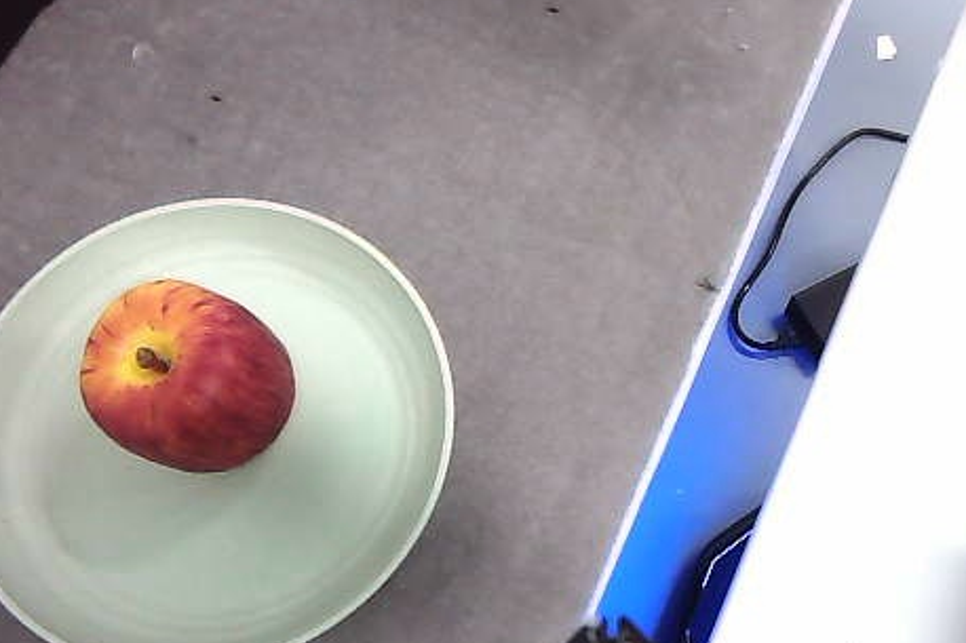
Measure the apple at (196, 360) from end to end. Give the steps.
Actual size ≈ 6.7 cm
Edges: (147, 457), (227, 299)
Size in pixels = √((227 - 147)² + (457 - 299)²) = 177 px
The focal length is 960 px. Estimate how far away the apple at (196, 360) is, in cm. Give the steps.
Distance from the camera = focal length × actual size / size in pixels = 960 × 6.7 / 177 = 36.3 cm
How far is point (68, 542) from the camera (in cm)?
39.7
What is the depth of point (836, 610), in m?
0.390
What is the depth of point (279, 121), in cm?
45.0
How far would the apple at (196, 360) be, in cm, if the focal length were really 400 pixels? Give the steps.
Distance from the camera = focal length × actual size / size in pixels = 400 × 6.7 / 177 = 15.1 cm
